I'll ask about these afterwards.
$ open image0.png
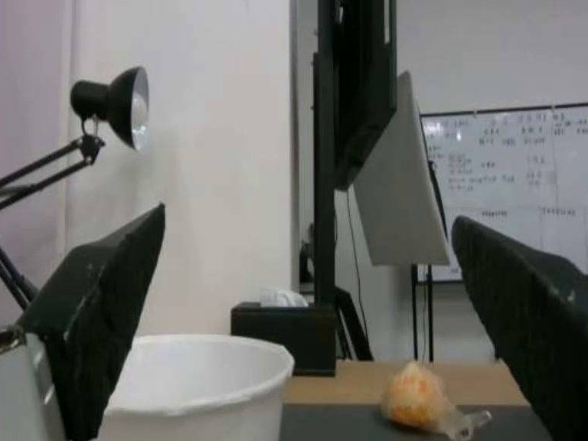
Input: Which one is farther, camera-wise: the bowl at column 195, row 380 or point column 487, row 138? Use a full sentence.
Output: Of the pair the bowl at column 195, row 380 and point column 487, row 138, the one farther out is point column 487, row 138.
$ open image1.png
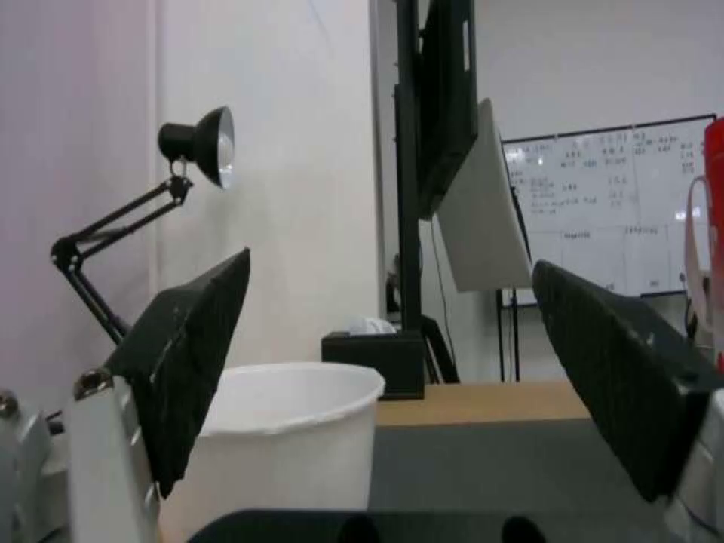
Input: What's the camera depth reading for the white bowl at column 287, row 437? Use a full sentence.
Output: The z-distance from the camera to the white bowl at column 287, row 437 is 0.26 meters.
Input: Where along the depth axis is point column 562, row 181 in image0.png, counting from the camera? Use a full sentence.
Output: The distance between the camera and point column 562, row 181 in image0.png comes out to 2.74 meters.
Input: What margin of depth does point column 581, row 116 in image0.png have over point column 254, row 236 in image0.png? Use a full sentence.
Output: With point column 254, row 236 in image0.png set to zero depth, point column 581, row 116 in image0.png sits at 1.92 meters.
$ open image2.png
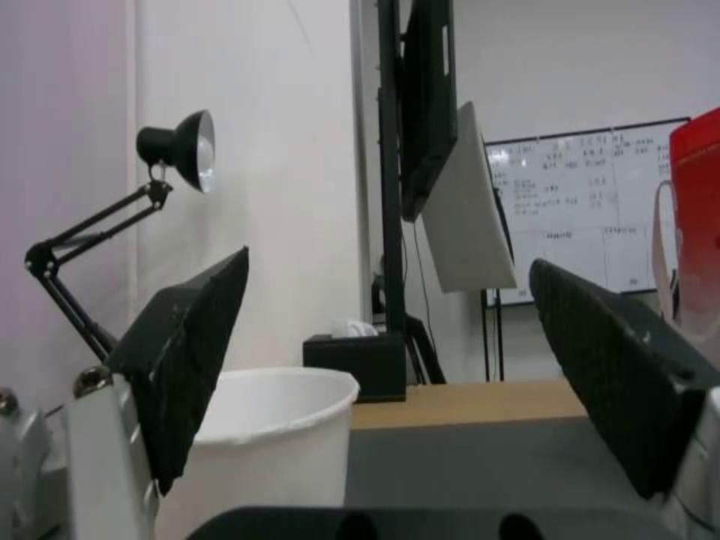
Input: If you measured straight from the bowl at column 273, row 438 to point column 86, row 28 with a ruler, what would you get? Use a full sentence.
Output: The bowl at column 273, row 438 and point column 86, row 28 are 0.99 meters apart.
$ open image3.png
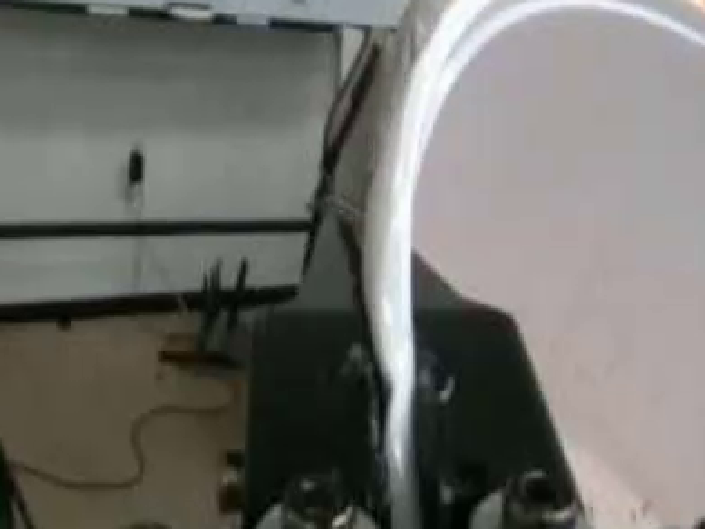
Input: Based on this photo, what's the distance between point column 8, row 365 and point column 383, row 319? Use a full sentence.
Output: The Euclidean distance from point column 8, row 365 to point column 383, row 319 measures 2.72 meters.
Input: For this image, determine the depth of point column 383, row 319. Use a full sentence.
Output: In this image, the depth of point column 383, row 319 is roughly 0.13 meters.
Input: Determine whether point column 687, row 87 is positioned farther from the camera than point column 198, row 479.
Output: no
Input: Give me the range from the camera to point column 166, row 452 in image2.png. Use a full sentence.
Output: The camera is separated from point column 166, row 452 in image2.png by 0.08 meters.
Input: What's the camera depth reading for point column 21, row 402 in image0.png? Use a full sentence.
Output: Relative to the camera, point column 21, row 402 in image0.png sits at a depth of 0.06 meters.
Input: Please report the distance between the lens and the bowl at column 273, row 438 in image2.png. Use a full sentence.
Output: Along the camera's viewing axis, the bowl at column 273, row 438 in image2.png is 0.26 meters out.
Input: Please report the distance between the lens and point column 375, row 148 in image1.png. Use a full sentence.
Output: From the lens, point column 375, row 148 in image1.png is about 0.90 meters away.
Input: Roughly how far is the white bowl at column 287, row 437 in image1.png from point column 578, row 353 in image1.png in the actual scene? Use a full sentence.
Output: distance from the white bowl at column 287, row 437 in image1.png to point column 578, row 353 in image1.png is roughly 0.20 meters
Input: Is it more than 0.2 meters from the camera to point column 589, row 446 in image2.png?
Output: yes
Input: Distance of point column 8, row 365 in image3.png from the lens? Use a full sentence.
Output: Point column 8, row 365 in image3.png sits 2.61 meters from the camera.
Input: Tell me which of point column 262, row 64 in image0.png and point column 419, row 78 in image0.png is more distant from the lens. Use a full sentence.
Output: Between point column 262, row 64 in image0.png and point column 419, row 78 in image0.png, the greater distance from the camera belongs to point column 419, row 78 in image0.png.
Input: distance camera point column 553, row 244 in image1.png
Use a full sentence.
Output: The distance between the camera and point column 553, row 244 in image1.png comes out to 2.69 meters.
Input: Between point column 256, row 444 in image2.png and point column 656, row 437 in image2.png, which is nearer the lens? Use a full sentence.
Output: Depth-wise, of point column 656, row 437 in image2.png and point column 256, row 444 in image2.png, the nearer is point column 656, row 437 in image2.png.
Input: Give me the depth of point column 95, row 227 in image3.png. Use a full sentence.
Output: Measured from the camera, point column 95, row 227 in image3.png is 2.85 meters away.
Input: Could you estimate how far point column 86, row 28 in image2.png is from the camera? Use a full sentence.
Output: Point column 86, row 28 in image2.png is at a depth of 0.86 meters.
